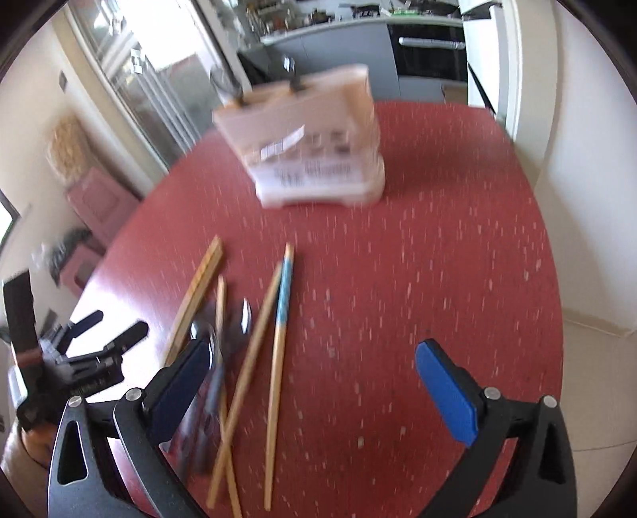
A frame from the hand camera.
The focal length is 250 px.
<question>What's the range from the camera to the spot at (288, 183)?
A) 6.1 centimeters B) 12.2 centimeters C) 24.4 centimeters D) 48.8 centimeters</question>
<answer>C)</answer>
<question>Compute the depth of the spot at (247, 165) in camera coordinates.
A) 23.8 centimeters B) 14.0 centimeters</question>
<answer>A)</answer>
<question>distance camera the spot at (231, 91)
A) 29.7 centimeters B) 47.2 centimeters C) 18.7 centimeters</question>
<answer>B)</answer>
<question>Range to the spot at (314, 442)?
A) 27.5 centimeters B) 6.5 centimeters C) 13.4 centimeters D) 56.6 centimeters</question>
<answer>C)</answer>
